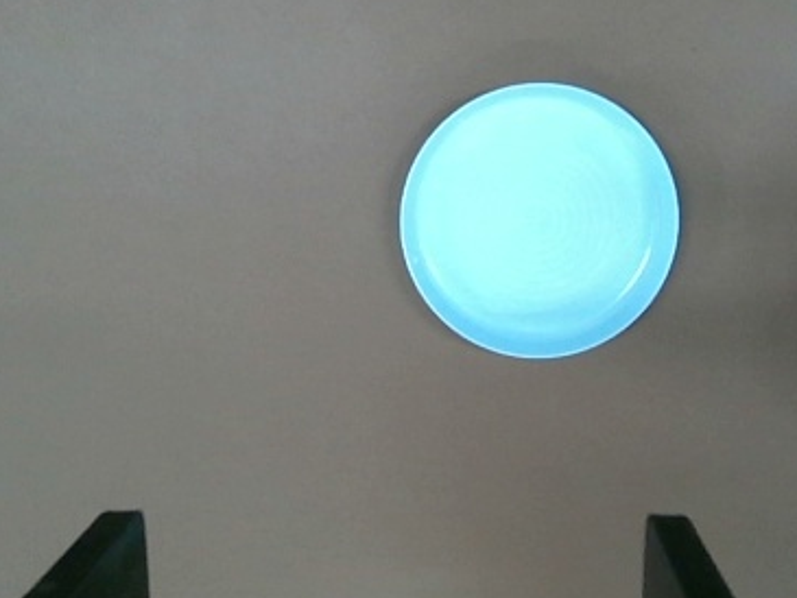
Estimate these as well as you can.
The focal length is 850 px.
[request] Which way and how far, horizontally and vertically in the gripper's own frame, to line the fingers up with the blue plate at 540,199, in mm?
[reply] right by 72 mm, then up by 55 mm
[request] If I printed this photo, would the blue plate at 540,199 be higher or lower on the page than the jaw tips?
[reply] higher
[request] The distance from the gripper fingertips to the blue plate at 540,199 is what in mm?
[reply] 429 mm
